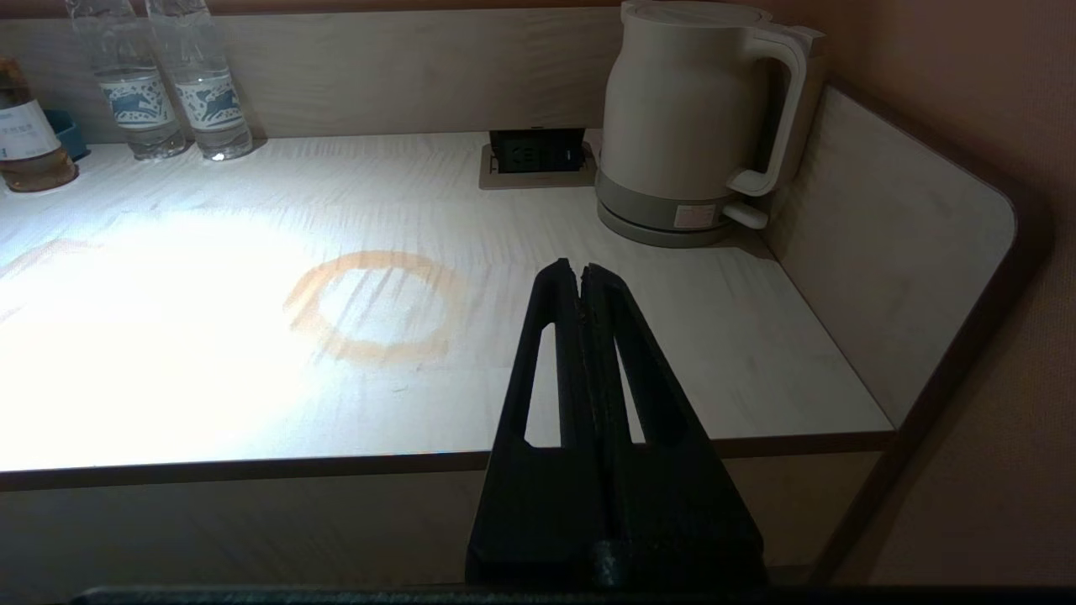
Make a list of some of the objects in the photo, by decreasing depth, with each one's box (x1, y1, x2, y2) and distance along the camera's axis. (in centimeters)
blue container: [44, 110, 88, 160], 66.5 cm
black power outlet: [489, 129, 584, 174], 63.6 cm
clear plastic water bottle: [66, 0, 186, 160], 60.7 cm
clear plastic water bottle: [146, 0, 252, 160], 60.7 cm
beige electric kettle: [596, 0, 825, 247], 42.6 cm

